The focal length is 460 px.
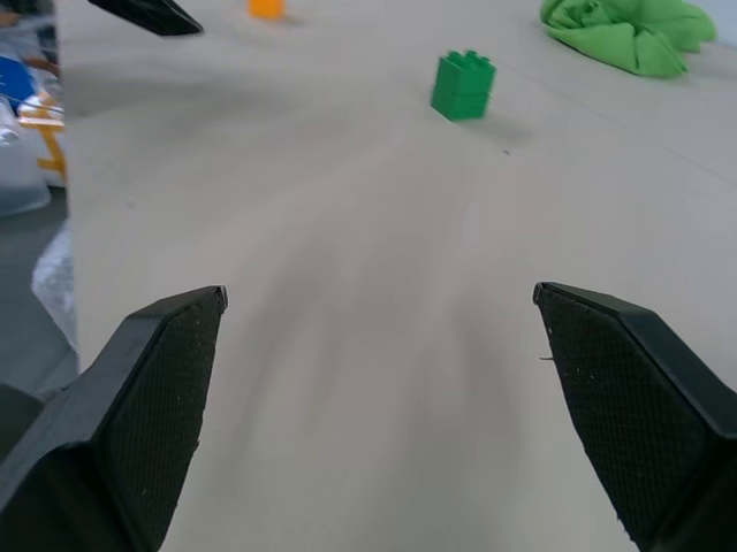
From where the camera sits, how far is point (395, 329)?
17.9cm

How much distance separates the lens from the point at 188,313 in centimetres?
8.1

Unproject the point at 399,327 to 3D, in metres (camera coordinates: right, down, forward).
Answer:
(0.015, 0.021, 0.180)

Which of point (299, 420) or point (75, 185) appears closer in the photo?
point (299, 420)

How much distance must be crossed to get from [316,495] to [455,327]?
84 mm

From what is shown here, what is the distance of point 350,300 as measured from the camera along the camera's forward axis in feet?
0.619

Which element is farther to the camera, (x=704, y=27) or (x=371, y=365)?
(x=704, y=27)

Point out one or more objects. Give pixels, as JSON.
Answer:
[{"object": "orange cube", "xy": [266, 7]}]

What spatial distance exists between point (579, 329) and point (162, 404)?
0.074 meters

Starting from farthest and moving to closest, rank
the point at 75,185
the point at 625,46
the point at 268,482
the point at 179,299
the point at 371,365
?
1. the point at 625,46
2. the point at 75,185
3. the point at 371,365
4. the point at 268,482
5. the point at 179,299

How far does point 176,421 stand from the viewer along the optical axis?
0.074 m

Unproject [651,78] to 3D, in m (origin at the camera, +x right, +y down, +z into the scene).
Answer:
(0.301, -0.203, 0.469)

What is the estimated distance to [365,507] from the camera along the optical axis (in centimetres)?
12.7

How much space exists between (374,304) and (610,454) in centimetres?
12.1

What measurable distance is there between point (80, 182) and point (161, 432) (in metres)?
0.217

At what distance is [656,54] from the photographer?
1.524 ft

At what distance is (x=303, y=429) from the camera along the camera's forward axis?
0.474 ft

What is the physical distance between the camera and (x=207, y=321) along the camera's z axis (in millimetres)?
91
